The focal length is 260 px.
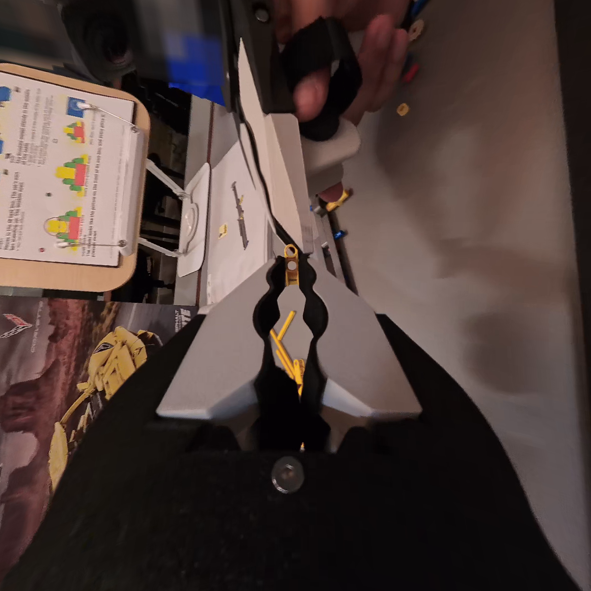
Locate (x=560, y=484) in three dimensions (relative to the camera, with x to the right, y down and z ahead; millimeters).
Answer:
(120, 85, 121)

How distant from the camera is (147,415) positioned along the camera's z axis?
0.209 ft

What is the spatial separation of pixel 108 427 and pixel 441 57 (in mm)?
270

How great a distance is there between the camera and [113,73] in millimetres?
150

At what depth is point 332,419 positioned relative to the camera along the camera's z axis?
7.2 cm

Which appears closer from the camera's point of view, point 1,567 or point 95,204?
point 1,567

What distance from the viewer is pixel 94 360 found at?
0.383 meters

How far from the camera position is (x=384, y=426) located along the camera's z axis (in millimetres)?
63

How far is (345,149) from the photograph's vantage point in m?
0.138

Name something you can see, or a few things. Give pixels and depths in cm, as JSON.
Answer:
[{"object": "grey table", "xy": [472, 214], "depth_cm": 15.7}, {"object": "wooden stand", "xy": [124, 275], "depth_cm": 42.4}, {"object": "printed set box", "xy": [80, 367], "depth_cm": 37.1}]

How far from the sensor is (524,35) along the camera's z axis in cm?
14.4

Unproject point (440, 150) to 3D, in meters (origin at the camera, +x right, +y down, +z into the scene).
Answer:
(0.097, -0.097, 0.175)

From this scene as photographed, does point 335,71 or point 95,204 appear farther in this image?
point 95,204

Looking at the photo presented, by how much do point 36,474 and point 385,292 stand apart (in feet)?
1.482

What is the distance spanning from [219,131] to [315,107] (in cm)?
47.3

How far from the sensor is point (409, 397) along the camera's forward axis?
0.069 metres

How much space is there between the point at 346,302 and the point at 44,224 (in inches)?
19.89

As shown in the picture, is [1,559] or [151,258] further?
[151,258]
